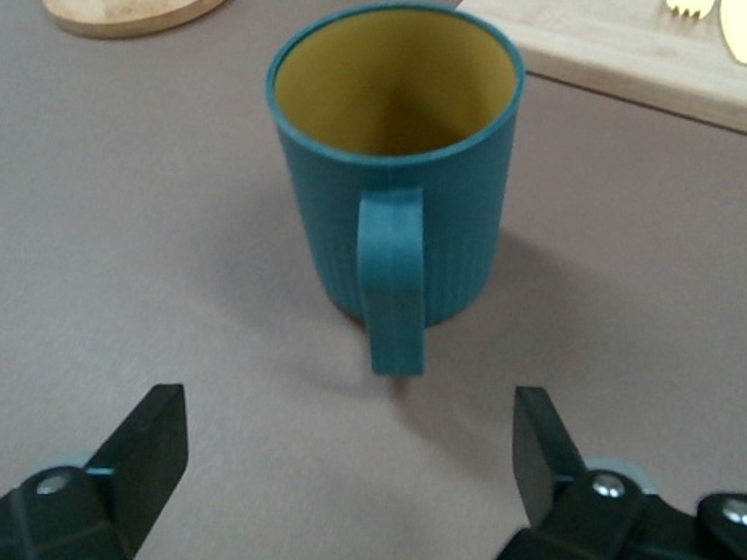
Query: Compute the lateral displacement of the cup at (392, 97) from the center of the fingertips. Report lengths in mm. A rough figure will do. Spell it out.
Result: Right twelve millimetres.
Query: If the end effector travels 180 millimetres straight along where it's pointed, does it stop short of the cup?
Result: No.
